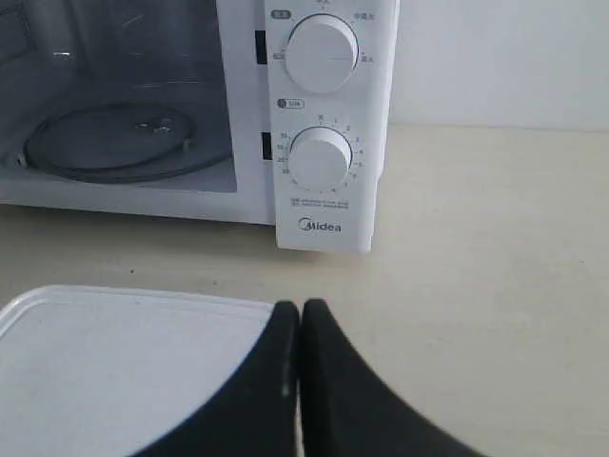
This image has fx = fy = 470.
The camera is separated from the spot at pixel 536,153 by 57.9cm.
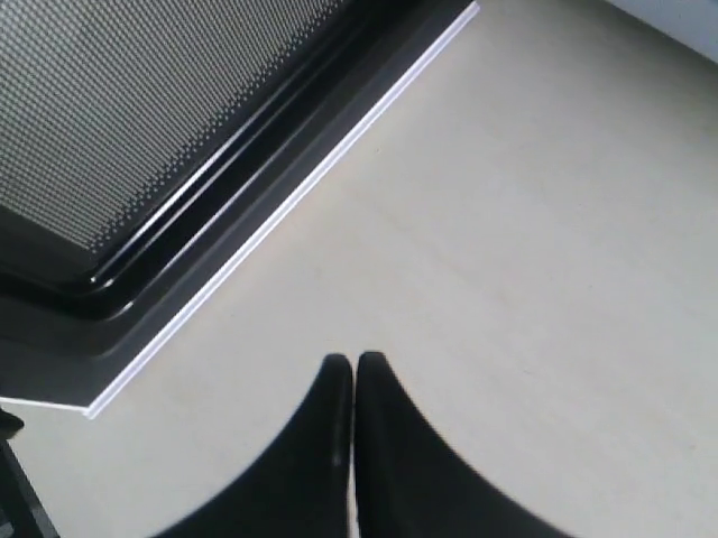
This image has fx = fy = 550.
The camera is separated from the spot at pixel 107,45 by 19.3cm.
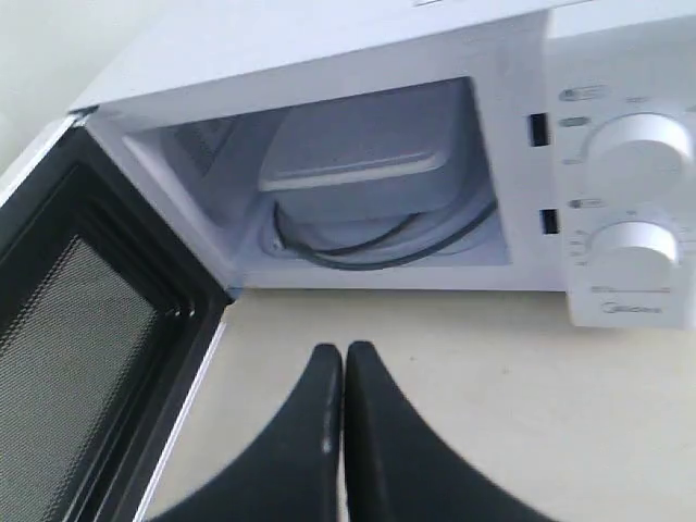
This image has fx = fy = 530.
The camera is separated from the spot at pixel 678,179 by 26.0cm.
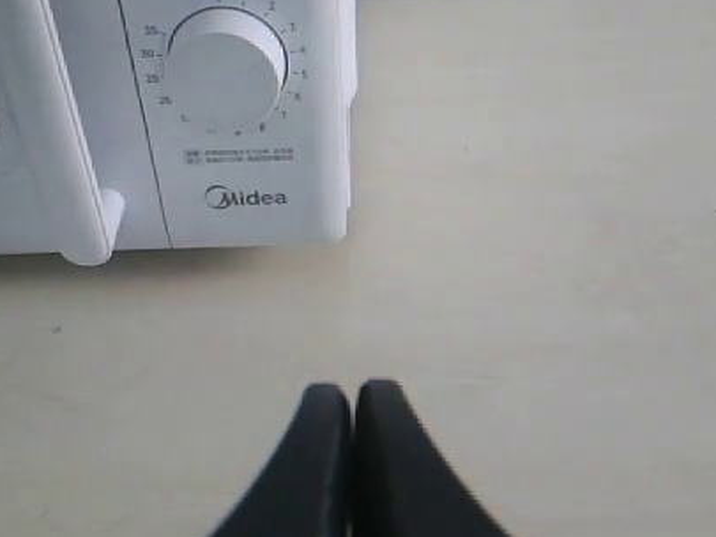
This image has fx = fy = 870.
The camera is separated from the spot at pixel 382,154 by 48.4cm.
